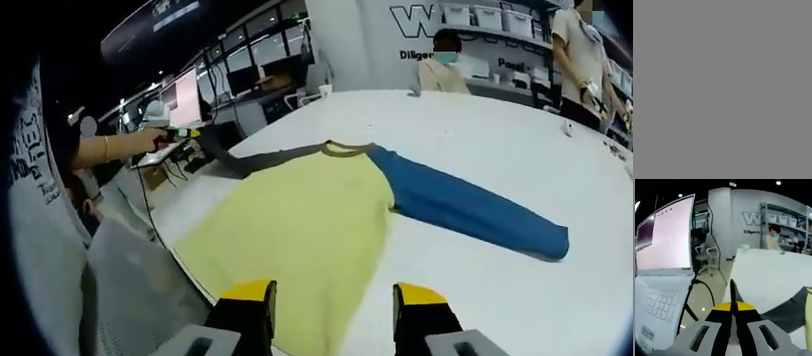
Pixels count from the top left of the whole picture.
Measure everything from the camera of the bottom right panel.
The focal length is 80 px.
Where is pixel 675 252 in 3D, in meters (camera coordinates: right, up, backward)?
(-0.119, 0.035, -0.166)

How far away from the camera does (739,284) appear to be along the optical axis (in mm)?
357

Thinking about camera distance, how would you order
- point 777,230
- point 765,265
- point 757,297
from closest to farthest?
point 757,297, point 765,265, point 777,230

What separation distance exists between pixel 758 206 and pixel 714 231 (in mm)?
1699

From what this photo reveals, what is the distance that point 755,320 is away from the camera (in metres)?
0.061

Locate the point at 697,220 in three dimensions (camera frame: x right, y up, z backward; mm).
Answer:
(-1175, 1983, -2751)

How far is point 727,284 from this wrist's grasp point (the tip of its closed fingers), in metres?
0.239

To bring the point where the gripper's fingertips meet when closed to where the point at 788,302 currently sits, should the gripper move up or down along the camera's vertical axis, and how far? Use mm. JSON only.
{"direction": "down", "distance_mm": 92}

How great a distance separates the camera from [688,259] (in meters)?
0.171

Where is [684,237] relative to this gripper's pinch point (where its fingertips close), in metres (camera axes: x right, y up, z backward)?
(-0.107, 0.121, -0.035)

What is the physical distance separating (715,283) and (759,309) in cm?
140.5

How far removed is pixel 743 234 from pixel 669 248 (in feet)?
8.398

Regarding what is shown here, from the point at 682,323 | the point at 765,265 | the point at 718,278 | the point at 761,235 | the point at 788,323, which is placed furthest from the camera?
the point at 761,235

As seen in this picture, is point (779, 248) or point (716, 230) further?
point (716, 230)

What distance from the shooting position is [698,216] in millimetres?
2663

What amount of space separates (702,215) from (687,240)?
331.2 cm

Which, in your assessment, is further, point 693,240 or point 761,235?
point 761,235

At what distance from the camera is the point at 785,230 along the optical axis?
6.162 ft

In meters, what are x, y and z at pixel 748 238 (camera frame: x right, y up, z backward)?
(0.796, 0.980, -2.386)

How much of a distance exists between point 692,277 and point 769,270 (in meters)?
0.447

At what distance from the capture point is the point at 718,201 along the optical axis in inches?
69.90

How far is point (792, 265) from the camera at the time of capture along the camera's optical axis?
1.513ft

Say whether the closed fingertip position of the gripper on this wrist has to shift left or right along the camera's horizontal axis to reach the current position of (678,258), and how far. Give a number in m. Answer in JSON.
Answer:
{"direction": "left", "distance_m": 0.123}

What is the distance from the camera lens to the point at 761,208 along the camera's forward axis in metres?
1.778

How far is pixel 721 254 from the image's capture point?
8.232 ft

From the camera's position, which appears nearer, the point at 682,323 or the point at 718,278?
the point at 682,323

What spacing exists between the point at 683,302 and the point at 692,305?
1.227 metres
